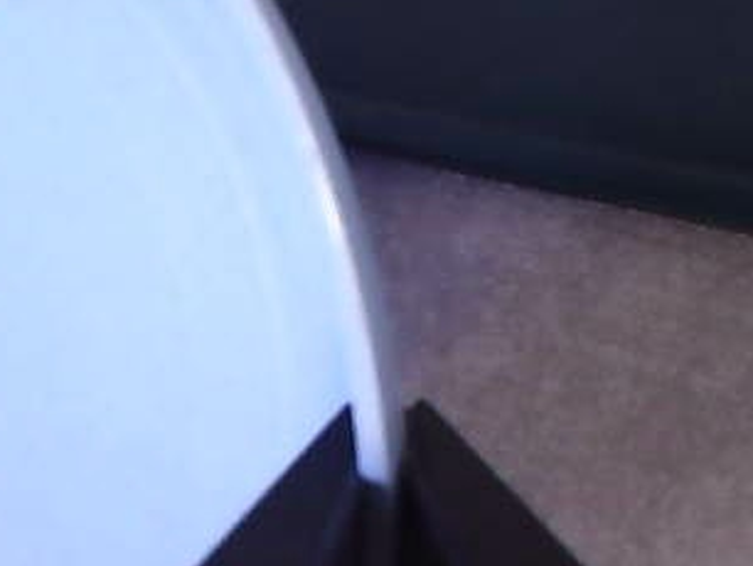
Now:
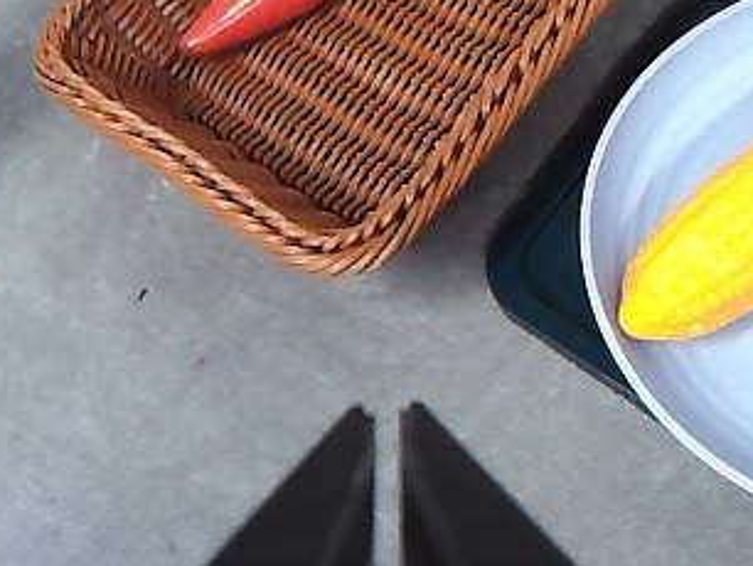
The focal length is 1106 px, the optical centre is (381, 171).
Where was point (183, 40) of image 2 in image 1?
out of view
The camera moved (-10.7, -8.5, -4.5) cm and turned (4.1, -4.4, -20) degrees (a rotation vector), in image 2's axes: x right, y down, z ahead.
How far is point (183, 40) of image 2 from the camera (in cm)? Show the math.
Same point in image 1: out of view, so can't triangulate
Estimated depth: about 47.6 cm
